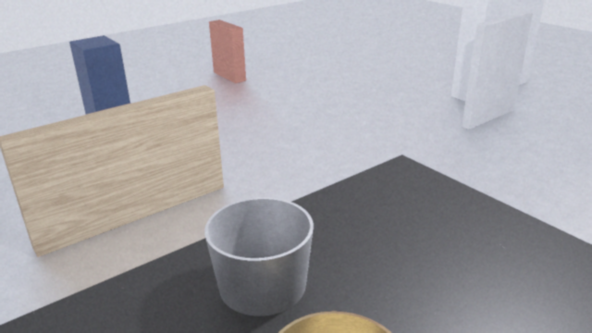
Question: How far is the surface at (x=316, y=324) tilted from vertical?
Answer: ~7°.

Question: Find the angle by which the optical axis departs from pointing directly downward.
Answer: ~61°.

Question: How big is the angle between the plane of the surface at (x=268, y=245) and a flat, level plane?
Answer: ~84°.

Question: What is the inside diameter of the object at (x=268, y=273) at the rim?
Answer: ~12.6 cm.

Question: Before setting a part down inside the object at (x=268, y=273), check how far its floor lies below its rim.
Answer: ~8.7 cm.

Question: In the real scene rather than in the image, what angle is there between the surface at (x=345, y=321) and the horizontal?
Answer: ~85°.

